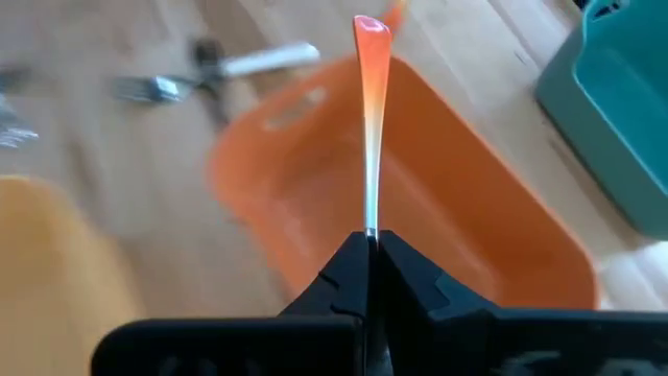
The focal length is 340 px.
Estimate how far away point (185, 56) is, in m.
0.280
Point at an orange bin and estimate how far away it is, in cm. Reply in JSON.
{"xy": [460, 208], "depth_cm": 24.9}
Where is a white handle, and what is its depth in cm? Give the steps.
Position in the image: (293, 55)
Opposite edges: (221, 68), (317, 50)
Apparent size = √((317 − 221)² + (68 − 50)²) = 98 px
Real size ≈ 8.3 cm
Depth = focal length × real size / apparent size = 340 × 8.3 / 98 = 28.8 cm
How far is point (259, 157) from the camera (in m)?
0.246
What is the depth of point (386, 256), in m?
0.086
